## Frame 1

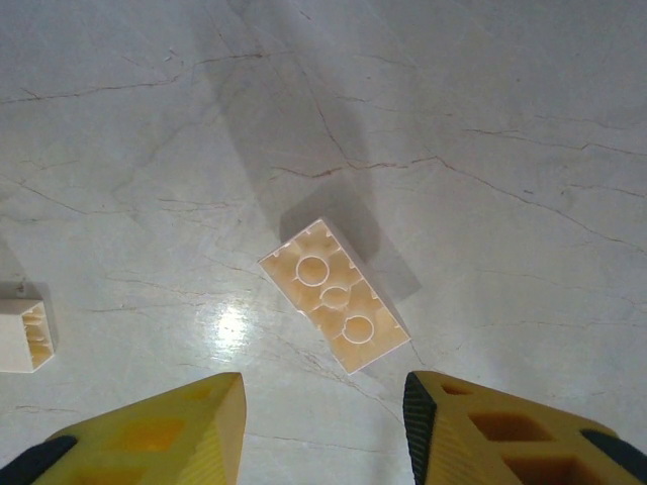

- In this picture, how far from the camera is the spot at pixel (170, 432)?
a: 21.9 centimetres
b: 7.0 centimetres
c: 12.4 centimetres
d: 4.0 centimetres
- b
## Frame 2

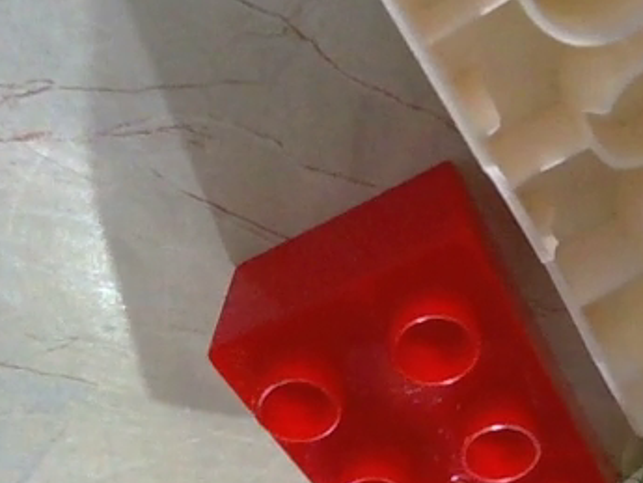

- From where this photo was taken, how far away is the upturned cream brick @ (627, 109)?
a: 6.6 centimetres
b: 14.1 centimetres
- a
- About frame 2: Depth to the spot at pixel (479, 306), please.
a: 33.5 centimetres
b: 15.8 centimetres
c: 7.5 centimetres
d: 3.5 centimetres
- c
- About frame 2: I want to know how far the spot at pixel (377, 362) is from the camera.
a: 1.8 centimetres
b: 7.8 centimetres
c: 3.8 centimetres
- b
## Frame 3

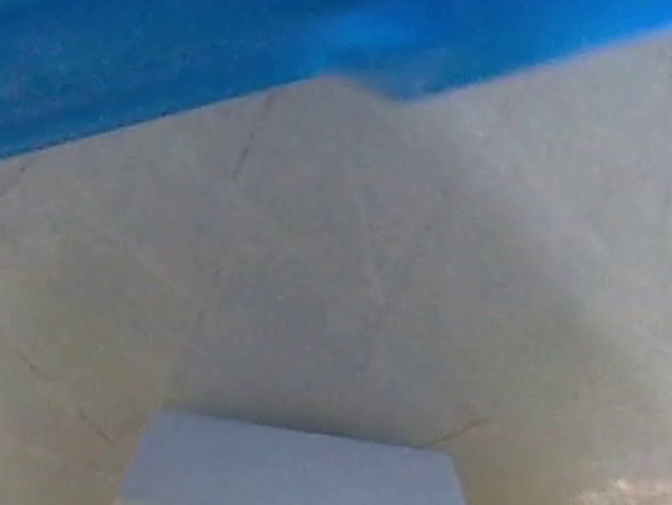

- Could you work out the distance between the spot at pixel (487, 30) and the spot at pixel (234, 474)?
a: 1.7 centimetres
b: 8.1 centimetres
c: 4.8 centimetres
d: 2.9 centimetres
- c
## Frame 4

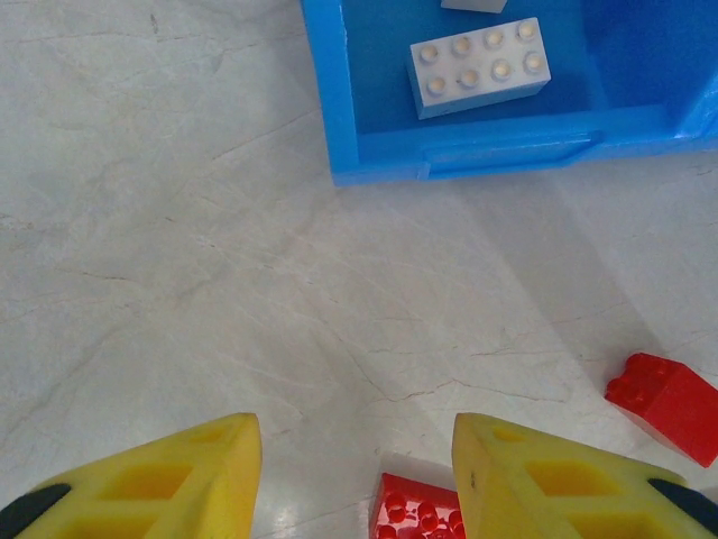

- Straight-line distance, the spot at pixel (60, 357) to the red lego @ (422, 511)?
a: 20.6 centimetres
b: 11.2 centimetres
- a
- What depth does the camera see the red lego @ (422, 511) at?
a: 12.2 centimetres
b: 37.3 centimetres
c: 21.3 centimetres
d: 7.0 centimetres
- c
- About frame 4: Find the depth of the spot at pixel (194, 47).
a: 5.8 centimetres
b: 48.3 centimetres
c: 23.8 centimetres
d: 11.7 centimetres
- c
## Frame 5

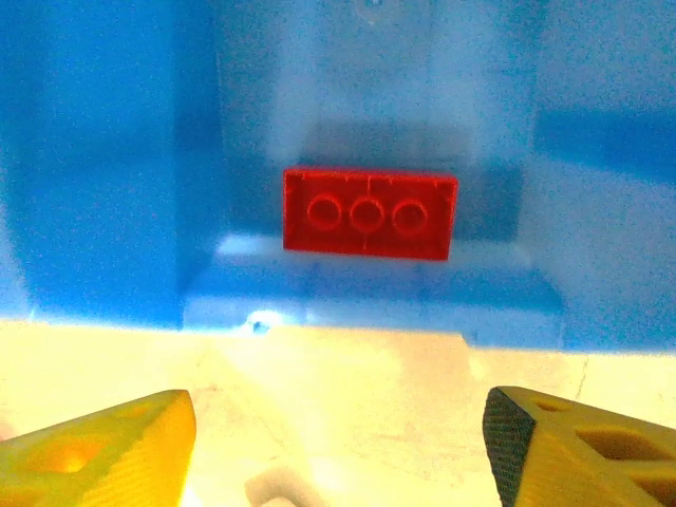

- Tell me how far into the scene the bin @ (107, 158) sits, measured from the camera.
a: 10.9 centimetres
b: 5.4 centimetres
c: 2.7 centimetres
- a
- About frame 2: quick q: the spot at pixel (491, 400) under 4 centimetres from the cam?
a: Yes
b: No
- b
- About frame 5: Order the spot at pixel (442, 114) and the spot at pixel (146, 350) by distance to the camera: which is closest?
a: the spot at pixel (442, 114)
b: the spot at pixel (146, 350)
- a
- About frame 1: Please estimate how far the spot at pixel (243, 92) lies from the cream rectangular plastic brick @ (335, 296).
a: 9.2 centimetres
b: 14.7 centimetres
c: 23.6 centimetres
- a
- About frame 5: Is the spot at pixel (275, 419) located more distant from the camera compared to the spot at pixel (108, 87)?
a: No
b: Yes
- b
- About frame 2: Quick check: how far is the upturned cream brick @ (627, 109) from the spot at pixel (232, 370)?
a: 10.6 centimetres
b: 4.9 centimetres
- b
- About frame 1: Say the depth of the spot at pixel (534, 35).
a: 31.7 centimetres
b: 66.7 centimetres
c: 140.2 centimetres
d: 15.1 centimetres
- d
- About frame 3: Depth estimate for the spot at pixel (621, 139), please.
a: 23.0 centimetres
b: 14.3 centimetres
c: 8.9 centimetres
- c
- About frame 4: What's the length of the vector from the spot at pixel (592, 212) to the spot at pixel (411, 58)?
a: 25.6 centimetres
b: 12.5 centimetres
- b
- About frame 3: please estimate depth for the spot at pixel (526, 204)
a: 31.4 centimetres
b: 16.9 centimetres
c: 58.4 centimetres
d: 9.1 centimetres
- d
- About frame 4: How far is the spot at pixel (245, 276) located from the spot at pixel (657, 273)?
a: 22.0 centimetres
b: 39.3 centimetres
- a
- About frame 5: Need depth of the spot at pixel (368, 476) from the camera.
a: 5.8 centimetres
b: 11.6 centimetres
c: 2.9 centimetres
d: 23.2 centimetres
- d
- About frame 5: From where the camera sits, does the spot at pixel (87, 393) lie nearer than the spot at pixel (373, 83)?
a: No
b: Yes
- a
